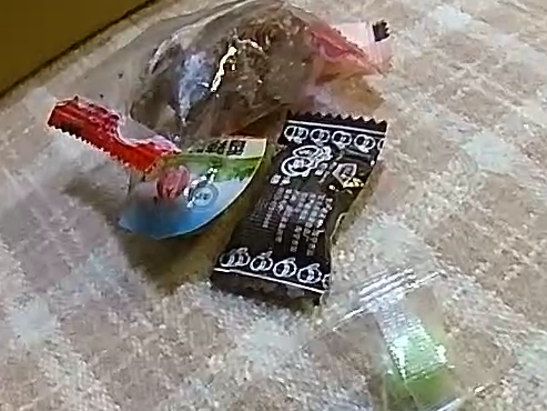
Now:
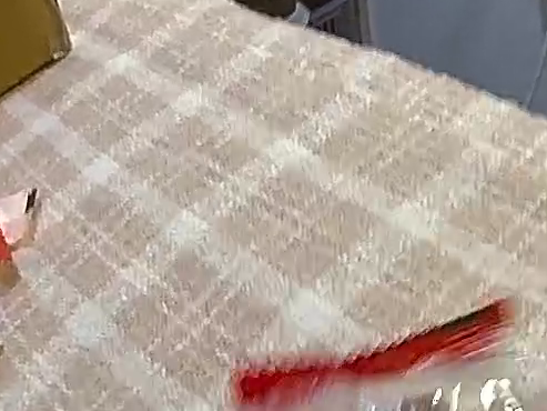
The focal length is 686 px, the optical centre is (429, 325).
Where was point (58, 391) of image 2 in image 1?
[474, 210]
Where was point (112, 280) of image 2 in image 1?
[508, 115]
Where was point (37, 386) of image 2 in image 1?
[444, 203]
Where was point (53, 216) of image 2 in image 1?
[408, 50]
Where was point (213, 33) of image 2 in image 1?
out of view
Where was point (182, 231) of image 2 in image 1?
out of view
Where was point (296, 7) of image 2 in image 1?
out of view
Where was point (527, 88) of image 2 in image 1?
out of view
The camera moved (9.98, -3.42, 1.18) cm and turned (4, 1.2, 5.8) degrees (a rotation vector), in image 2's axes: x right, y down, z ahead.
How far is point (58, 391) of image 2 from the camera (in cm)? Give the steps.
Match in image 1: (474, 210)
Lens distortion: too large to triangulate
Depth by eye ≈ 15.6 cm
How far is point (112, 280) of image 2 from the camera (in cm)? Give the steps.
Match in image 1: (508, 115)
Lens distortion: too large to triangulate
Depth by eye ≈ 17.4 cm
